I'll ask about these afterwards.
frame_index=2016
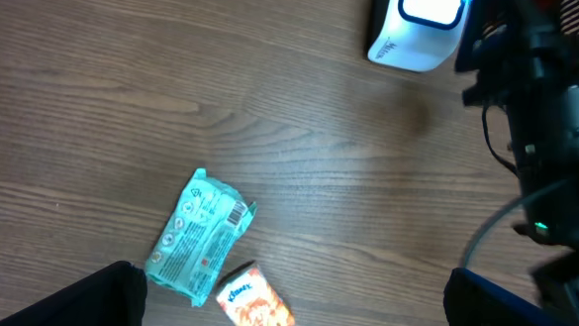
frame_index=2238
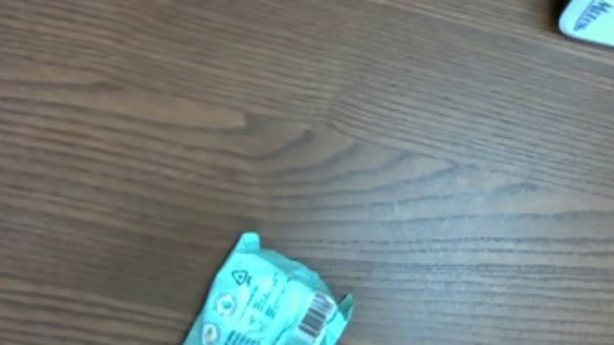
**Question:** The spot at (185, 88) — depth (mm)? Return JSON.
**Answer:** {"result_mm": 378}

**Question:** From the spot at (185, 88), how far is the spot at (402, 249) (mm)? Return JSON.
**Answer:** {"result_mm": 161}

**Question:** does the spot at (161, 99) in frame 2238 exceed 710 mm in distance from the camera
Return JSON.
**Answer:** {"result": false}

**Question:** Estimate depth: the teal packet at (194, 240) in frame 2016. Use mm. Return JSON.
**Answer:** {"result_mm": 325}

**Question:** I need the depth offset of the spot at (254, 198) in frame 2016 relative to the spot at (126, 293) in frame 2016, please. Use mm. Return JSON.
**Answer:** {"result_mm": 273}

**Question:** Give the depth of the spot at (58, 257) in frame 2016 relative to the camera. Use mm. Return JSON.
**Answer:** {"result_mm": 326}

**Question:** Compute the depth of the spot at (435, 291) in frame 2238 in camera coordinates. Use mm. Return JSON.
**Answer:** {"result_mm": 356}

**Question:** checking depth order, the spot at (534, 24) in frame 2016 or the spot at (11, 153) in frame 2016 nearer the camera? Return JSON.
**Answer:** {"result": "spot at (534, 24) in frame 2016"}

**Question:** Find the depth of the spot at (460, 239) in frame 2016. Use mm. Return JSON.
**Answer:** {"result_mm": 399}

